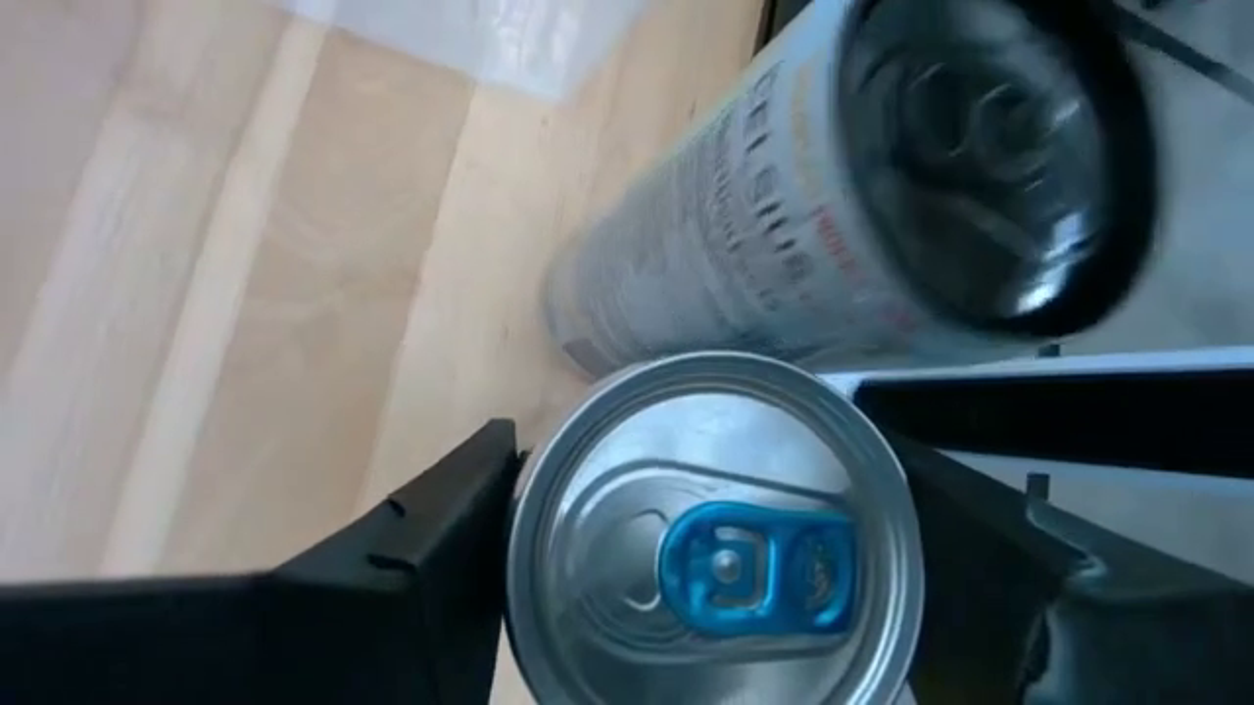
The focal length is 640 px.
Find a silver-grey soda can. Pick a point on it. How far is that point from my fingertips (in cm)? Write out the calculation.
Where the fingertips would meet: pixel (682, 457), depth ≈ 10.9 cm
Silver-grey soda can: pixel (716, 570), depth ≈ 8.1 cm
Ahead = object depth − fingertip depth = 8.1 − 10.9 = -2.8 cm
Right of the fingertips ≈ 0.2 cm
Down from the fingertips ≈ 1.0 cm
Straight-line distance = √(ahead² + right² + down²) = √((-2.8)² + 0.2² + 1.0²) = 3.0 cm
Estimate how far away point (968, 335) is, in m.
0.076
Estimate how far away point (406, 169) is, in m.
0.204
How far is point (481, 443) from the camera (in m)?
0.098
